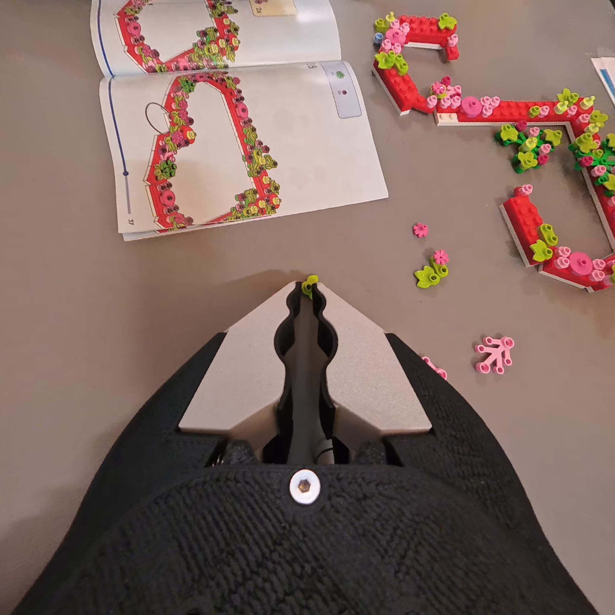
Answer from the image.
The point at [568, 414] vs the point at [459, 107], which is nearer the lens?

the point at [568, 414]

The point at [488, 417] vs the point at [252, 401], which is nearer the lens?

the point at [252, 401]

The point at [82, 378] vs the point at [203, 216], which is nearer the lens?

the point at [82, 378]

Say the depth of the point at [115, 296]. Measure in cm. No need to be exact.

~14 centimeters

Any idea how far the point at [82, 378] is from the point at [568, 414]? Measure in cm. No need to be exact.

~28 centimeters

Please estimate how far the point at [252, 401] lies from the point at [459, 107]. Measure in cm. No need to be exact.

~25 centimeters

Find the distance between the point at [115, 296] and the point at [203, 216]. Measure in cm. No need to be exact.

~7 centimeters

